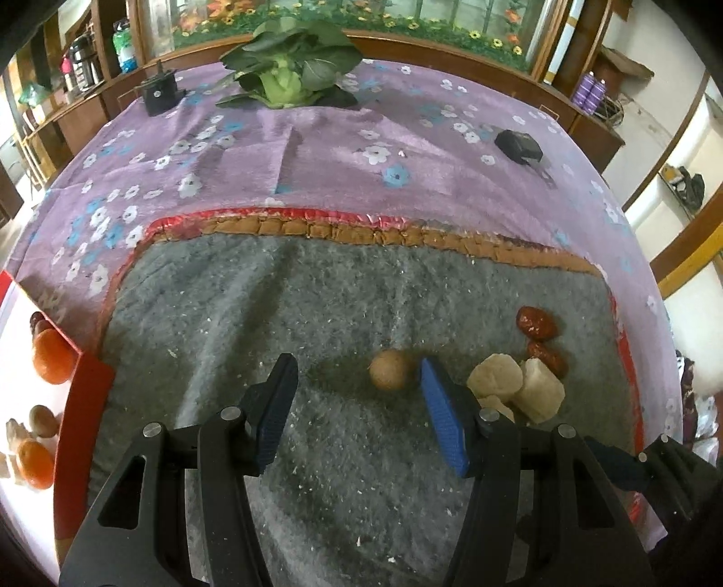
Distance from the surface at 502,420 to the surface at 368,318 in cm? 8.9 centimeters
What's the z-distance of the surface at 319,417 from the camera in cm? 12.1 centimeters
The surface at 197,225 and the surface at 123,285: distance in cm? 6.7 centimeters
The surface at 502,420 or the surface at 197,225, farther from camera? The surface at 197,225
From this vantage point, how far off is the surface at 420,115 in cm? 28.7 centimeters
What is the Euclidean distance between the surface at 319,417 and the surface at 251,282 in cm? 7.9 centimeters
